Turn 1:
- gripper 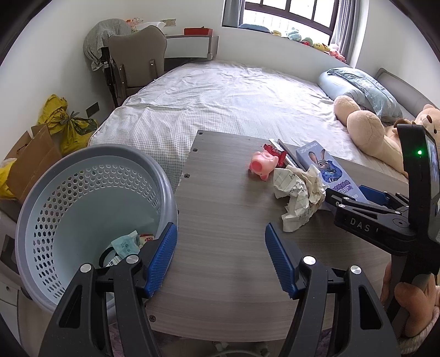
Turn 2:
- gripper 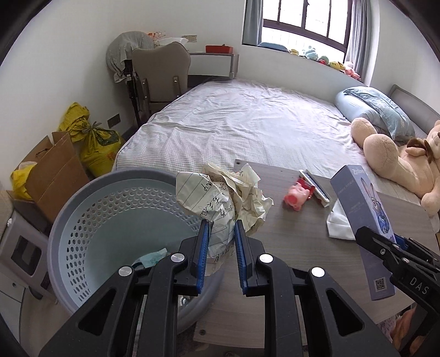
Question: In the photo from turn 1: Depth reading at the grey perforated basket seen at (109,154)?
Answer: 22.8 centimeters.

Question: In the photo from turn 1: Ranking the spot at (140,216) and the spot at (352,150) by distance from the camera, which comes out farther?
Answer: The spot at (352,150).

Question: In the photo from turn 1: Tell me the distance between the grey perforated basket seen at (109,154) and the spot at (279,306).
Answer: 31.2 centimeters.

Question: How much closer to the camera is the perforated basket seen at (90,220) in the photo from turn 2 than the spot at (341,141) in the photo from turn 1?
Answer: 31.2 centimeters.

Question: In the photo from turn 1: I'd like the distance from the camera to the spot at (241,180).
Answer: 23.3 centimeters.

